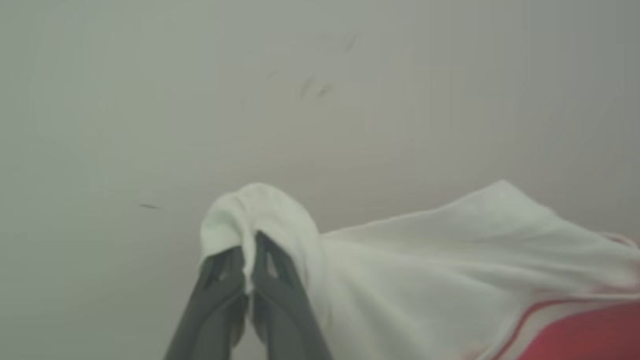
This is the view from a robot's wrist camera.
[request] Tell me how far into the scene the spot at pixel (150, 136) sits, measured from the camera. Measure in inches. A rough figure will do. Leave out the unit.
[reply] 11
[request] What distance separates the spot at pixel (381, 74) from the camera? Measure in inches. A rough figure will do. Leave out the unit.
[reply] 11
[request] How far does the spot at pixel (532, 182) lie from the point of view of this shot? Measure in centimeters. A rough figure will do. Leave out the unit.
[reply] 32
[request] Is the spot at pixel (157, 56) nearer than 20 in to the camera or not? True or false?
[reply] true
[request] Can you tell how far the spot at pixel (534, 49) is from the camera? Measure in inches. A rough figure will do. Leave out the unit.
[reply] 11
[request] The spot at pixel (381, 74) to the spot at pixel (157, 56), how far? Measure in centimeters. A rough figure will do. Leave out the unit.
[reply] 15
